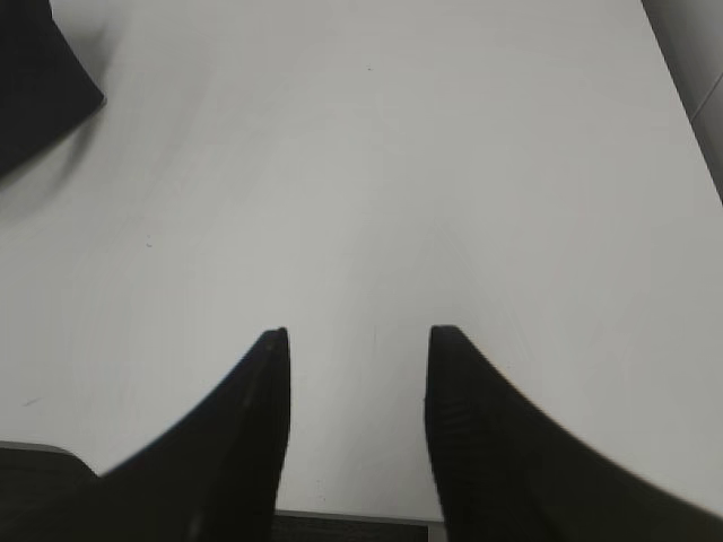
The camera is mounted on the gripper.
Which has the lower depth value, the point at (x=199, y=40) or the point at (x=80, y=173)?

point at (x=80, y=173)

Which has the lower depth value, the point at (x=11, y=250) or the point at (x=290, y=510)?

point at (x=290, y=510)

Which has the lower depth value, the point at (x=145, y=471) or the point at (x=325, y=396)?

point at (x=145, y=471)

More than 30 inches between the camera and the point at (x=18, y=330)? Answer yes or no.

No.

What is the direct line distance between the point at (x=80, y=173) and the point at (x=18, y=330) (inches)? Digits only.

5.3

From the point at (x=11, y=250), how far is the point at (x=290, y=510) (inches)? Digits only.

10.4

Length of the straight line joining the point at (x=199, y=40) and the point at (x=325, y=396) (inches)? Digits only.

14.6

